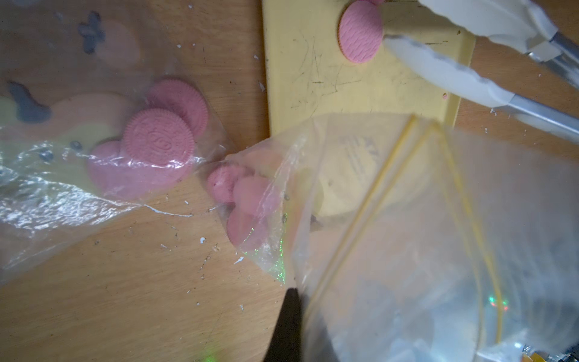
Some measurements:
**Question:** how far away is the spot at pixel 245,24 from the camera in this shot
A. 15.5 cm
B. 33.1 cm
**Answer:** A. 15.5 cm

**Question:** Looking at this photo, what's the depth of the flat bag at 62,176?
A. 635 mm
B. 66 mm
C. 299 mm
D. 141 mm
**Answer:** D. 141 mm

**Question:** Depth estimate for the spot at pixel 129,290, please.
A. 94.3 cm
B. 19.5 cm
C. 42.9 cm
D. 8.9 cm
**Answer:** B. 19.5 cm

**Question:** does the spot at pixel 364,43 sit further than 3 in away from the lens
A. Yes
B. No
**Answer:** A. Yes

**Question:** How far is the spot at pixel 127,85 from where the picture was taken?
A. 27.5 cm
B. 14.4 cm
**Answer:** B. 14.4 cm

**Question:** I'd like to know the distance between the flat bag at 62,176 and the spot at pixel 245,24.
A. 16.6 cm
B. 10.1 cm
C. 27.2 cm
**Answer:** A. 16.6 cm

